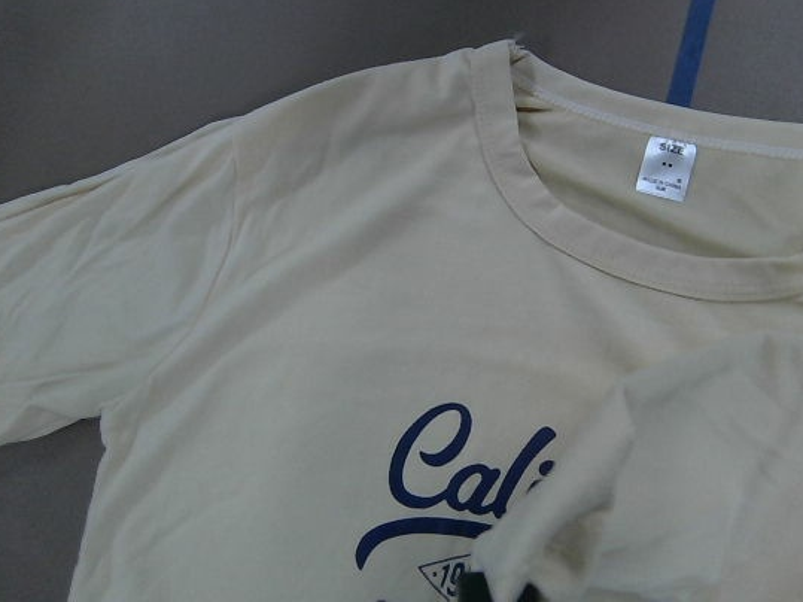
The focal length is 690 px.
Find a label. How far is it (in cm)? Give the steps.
Pixel: (665, 169)
Endpoints: (659, 195), (673, 140)
Size in pixels = √((673 - 659)² + (195 - 140)²) = 57 px
Physical size ≈ 2.5 cm
Depth = focal length · physical size / size in pixels = 690 · 2.5 / 57 = 30.3 cm
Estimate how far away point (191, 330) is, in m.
0.327
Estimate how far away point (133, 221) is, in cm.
34.4
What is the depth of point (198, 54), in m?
0.354
